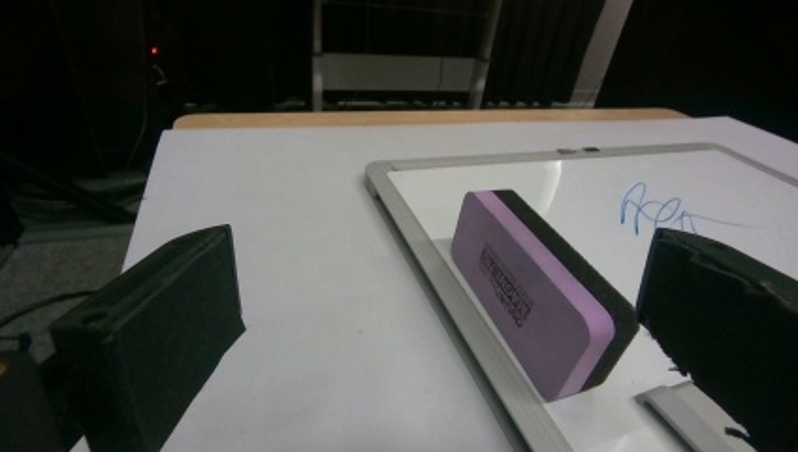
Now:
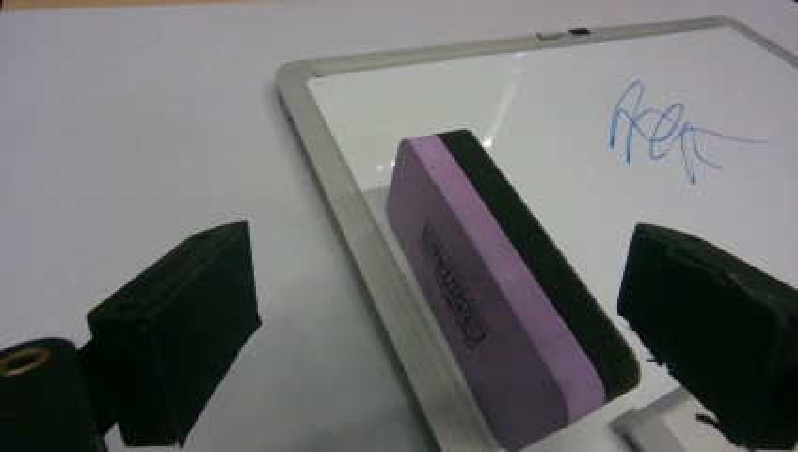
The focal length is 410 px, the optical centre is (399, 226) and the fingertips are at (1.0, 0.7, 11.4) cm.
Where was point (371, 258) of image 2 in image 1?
[442, 280]
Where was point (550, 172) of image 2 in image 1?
[573, 237]
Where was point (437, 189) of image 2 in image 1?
[493, 217]
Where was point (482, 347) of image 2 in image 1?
[528, 319]
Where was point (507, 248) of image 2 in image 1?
[542, 248]
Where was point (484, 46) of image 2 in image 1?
[516, 156]
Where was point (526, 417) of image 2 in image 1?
[562, 356]
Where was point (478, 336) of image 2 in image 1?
[525, 311]
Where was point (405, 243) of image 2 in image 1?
[467, 270]
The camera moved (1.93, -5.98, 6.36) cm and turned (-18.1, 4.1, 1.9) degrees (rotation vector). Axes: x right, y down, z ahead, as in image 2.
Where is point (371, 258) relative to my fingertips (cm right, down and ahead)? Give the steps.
Match in image 1: (442, 280)
Lens distortion: small
Corrected for the turn = (442, 280) rotated by (18.1, -4.1, -1.9) degrees = (412, 148)
Disparity in y = 148 − 258 = -110 px
Pixels from centre = 148 − 226 = -78 px
Depth = (focal length × move down − pixels from centre × move ahead) / disparity = (410 × (-5.98) − (-78) × 6.36) / (-110) = (-2451.8 − (-496.08)) / (-110) = -1955.72 / (-110) = 17.8 cm
Right of the camera = (x − centre x) × depth / focal length = (371 − 399) × 17.8 / 410 = -1.2 cm
Down from the camera = (y − centre y) × depth / focal length = (258 − 226) × 17.8 / 410 = 1.4 cm
From the fingertips = (right, down, depth) − fingertips = (-1.2, 1.4, 17.8) − (1.0, 0.7, 11.4) = (-2.2, 0.7, 6.4) cm
Between the fingers? no
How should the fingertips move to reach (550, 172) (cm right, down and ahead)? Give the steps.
Match in image 1: (573, 237)
Lens distortion: small
Corrected for the turn = (573, 237) rotated by (18.1, -4.1, -1.9) degrees = (544, 100)
Disparity in y = 100 − 172 = -72 px
Pixels from centre = 100 − 226 = -126 px
Depth = (focal length × move down − pixels from centre × move ahead) / disparity = (410 × (-5.98) − (-126) × 6.36) / (-72) = (-2451.8 − (-801.36)) / (-72) = -1650.44 / (-72) = 22.9 cm
Right of the camera = (x − centre x) × depth / focal length = (550 − 399) × 22.9 / 410 = 8.4 cm
Down from the camera = (y − centre y) × depth / focal length = (172 − 226) × 22.9 / 410 = -3.0 cm
From the fingertips = (right, down, depth) − fingertips = (8.4, -3.0, 22.9) − (1.0, 0.7, 11.4) = (7.4, -3.7, 11.5) cm
Between the fingers? no
